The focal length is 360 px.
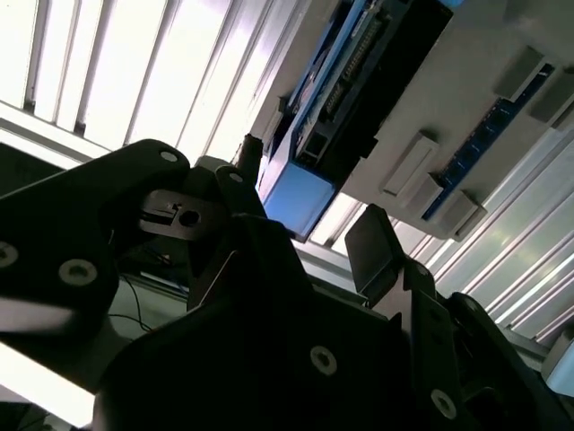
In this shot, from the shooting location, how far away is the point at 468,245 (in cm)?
33.9

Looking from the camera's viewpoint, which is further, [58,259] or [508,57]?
[508,57]

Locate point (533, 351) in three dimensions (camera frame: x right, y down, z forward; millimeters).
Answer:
(289, 161, 410)

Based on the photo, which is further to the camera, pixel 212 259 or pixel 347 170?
pixel 347 170

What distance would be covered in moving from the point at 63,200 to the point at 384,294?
9.6 centimetres

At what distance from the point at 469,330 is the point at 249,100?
226mm

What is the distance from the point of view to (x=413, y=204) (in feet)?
0.982

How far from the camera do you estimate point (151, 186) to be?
93mm

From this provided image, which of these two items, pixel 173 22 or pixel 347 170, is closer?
pixel 347 170

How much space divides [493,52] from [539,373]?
38.4 cm

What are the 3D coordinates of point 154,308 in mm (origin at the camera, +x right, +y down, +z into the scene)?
(-488, 353, 1317)

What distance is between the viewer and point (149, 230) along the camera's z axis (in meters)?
0.095

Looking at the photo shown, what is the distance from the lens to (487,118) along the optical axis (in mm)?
267

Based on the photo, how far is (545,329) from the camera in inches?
15.56

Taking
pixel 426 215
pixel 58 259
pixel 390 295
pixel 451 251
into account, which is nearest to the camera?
pixel 58 259

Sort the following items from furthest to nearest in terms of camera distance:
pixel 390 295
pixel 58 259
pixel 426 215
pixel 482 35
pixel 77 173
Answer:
1. pixel 426 215
2. pixel 482 35
3. pixel 390 295
4. pixel 77 173
5. pixel 58 259

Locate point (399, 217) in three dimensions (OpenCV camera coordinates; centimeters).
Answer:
(10.2, 0.4, 31.8)

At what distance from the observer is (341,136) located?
130 millimetres

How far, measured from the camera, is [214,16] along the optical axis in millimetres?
246

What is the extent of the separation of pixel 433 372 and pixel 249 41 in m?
0.246

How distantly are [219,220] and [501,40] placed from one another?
0.254 m

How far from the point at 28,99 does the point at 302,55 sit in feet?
0.718

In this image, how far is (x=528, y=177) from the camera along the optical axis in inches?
11.85
